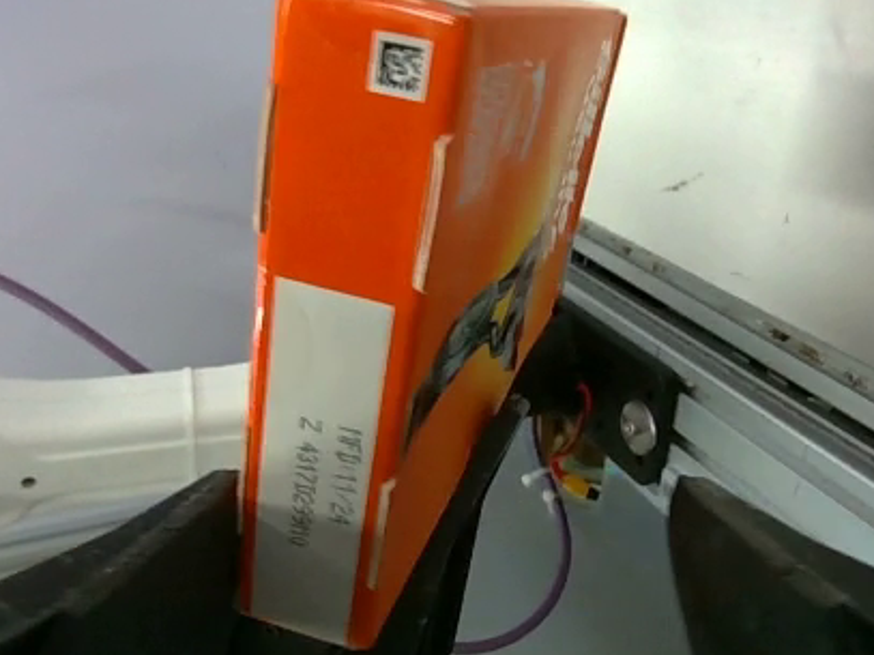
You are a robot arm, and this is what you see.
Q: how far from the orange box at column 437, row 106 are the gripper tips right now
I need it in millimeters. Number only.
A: 75
